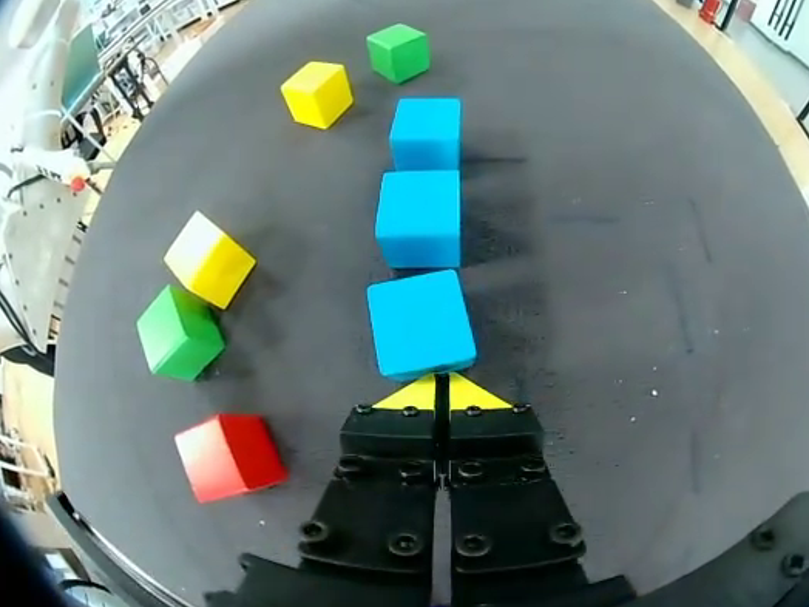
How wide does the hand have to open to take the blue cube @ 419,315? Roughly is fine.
3 cm

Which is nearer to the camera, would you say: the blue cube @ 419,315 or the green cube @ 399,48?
the blue cube

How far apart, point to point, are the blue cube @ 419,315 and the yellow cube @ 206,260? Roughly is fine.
10 cm

